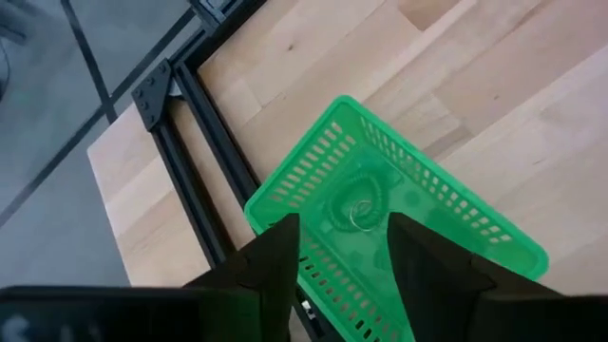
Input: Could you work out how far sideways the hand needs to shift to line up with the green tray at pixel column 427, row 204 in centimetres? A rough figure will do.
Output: Right 8 cm
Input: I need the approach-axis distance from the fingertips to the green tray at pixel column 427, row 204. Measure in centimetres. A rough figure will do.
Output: 11 cm
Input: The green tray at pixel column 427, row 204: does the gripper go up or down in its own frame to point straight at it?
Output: Down
